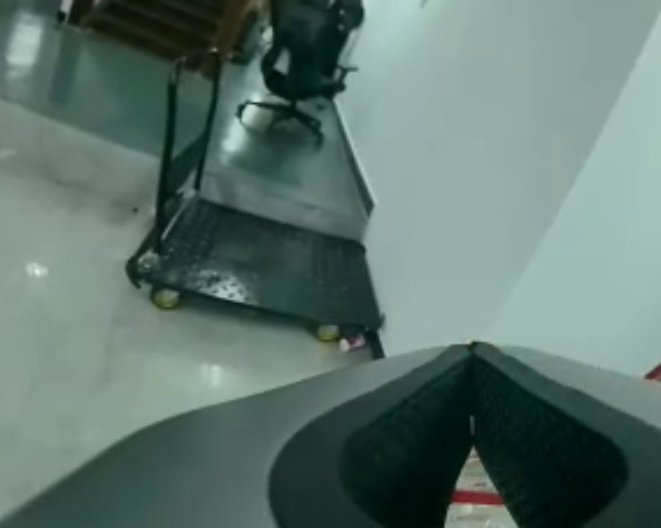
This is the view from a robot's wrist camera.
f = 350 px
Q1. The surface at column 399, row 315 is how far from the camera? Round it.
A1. In this image, the depth of the surface at column 399, row 315 is roughly 135 cm.

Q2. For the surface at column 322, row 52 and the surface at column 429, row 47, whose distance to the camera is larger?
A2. Between the surface at column 322, row 52 and the surface at column 429, row 47, the greater distance from the camera belongs to the surface at column 322, row 52.

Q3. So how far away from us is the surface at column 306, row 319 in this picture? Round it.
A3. From where the picture was taken, the surface at column 306, row 319 is about 137 cm away.

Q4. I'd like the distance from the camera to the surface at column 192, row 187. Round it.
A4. The depth of the surface at column 192, row 187 is 166 cm.

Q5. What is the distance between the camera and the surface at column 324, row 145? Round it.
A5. Relative to the camera, the surface at column 324, row 145 sits at a depth of 264 cm.

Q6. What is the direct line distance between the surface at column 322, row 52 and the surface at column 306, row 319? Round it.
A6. The actual distance between the surface at column 322, row 52 and the surface at column 306, row 319 is close to 175 cm.

